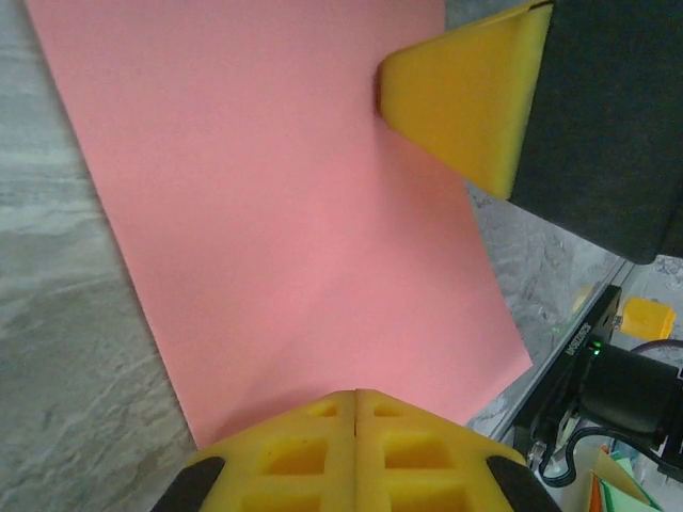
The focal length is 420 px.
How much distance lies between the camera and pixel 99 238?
6.7 centimetres

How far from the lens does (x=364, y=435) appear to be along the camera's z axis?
69 mm

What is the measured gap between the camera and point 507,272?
19.5 cm

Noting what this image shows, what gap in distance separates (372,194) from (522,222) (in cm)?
11.0

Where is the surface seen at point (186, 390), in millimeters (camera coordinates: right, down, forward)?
(-33, 28, 86)

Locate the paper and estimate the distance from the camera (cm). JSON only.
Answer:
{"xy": [278, 204], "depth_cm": 9.1}

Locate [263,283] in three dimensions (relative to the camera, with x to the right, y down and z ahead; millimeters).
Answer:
(-19, 6, 93)

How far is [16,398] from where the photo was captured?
6.4 centimetres

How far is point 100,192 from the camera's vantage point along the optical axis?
6.5 cm

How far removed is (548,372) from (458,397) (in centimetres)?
14.5

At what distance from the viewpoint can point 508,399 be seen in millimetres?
249

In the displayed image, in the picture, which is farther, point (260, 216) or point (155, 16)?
point (260, 216)

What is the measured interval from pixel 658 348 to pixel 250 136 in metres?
0.43

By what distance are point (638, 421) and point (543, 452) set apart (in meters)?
0.07

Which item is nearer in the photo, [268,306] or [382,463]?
[382,463]

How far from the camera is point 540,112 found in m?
0.08

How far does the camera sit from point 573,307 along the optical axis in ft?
1.01
